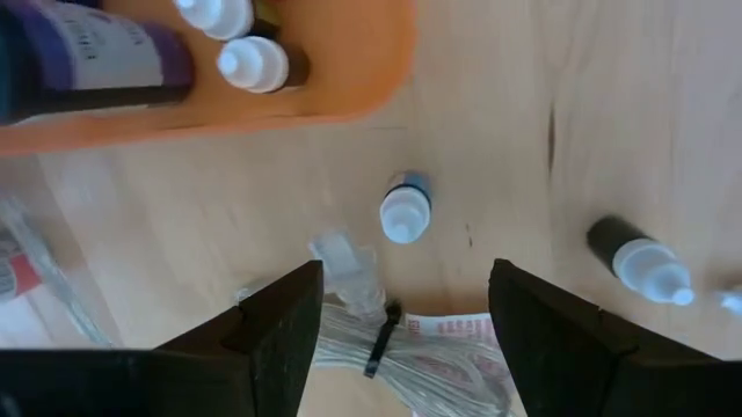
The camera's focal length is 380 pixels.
Operator: Where would the dark bottle be in the camera's coordinate system (x right, y up, z forward)? Give x, y, z in inches.
Robot: (3.6, -0.6, 5.1)
